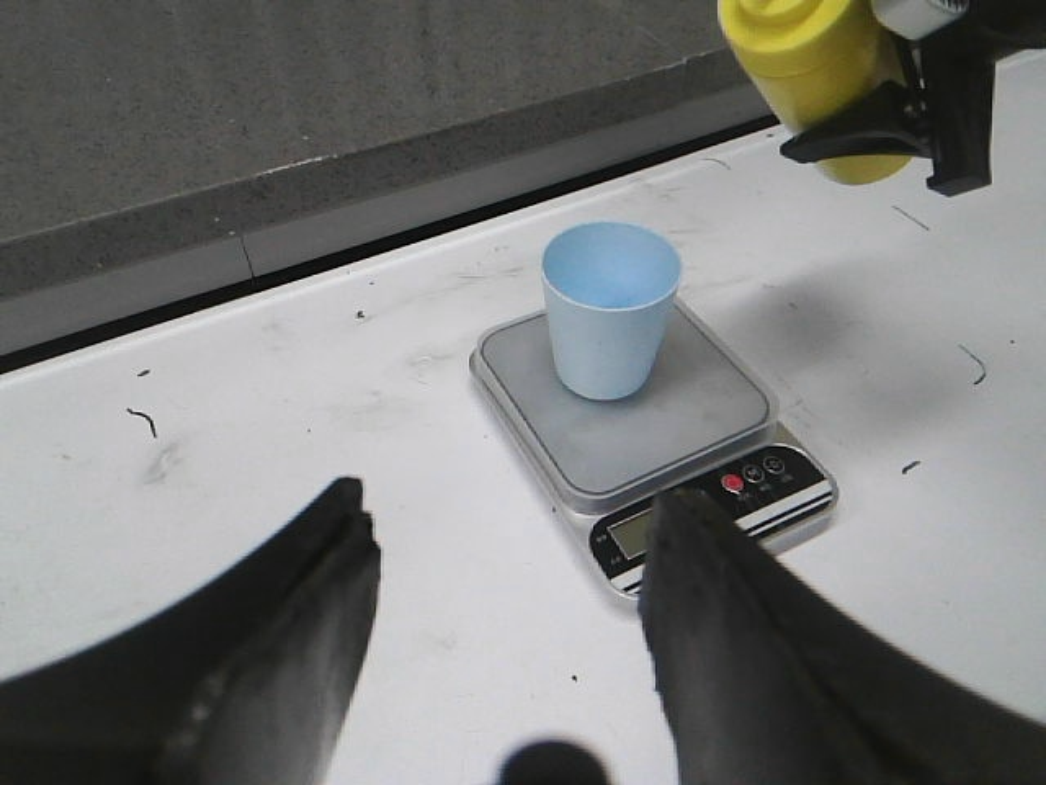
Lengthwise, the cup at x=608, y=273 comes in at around 3.9 inches.
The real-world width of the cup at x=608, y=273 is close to 2.5 inches.
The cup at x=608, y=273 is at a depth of 18.1 inches.
